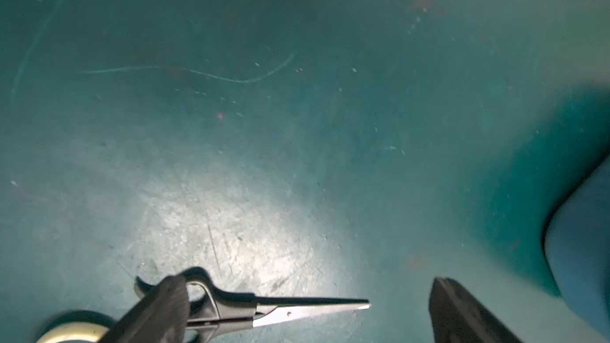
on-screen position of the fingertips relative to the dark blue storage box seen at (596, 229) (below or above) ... below
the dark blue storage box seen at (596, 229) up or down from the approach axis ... down
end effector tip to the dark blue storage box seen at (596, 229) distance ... 281 mm
